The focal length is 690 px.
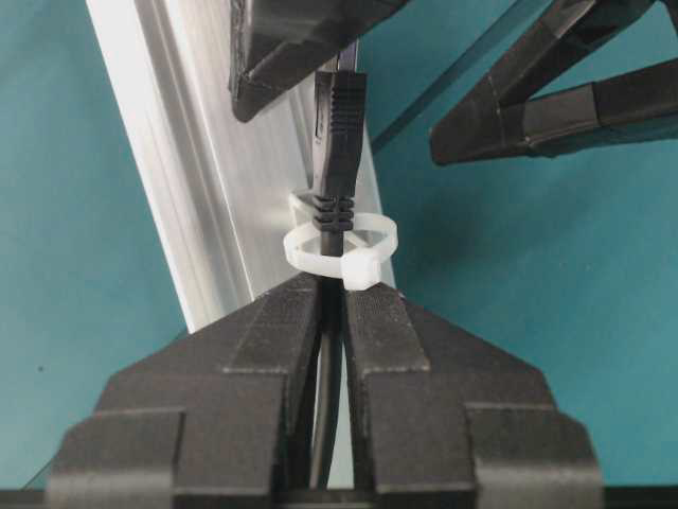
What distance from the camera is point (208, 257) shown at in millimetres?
186

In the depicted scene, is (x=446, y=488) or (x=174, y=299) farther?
(x=174, y=299)

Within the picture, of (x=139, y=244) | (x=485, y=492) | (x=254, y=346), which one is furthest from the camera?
(x=139, y=244)

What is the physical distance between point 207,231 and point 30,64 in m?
0.064

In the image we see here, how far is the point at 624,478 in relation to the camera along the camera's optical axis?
0.921 feet

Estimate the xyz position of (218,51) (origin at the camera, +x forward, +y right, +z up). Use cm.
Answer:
(16.9, -2.9, 5.2)

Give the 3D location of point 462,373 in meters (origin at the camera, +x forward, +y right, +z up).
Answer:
(0.085, 0.016, -0.013)

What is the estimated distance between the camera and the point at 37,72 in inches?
7.21

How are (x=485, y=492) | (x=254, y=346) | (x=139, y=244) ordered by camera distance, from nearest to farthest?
1. (x=485, y=492)
2. (x=254, y=346)
3. (x=139, y=244)

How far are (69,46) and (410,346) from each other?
0.448 ft

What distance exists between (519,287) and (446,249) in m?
0.032

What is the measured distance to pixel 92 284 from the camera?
0.672ft

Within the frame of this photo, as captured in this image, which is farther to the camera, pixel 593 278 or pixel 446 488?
pixel 593 278

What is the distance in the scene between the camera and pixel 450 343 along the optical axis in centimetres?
9.9

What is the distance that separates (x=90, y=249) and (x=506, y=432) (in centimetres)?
15.8

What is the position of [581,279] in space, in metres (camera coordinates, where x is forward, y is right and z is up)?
(0.244, 0.087, -0.005)

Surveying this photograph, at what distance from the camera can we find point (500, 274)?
23.7cm

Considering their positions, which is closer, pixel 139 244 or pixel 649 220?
pixel 139 244

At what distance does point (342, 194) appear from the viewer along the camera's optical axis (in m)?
0.150

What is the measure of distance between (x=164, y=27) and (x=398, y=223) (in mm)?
95

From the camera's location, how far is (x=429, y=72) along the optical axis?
0.208 m

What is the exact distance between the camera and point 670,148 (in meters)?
0.233
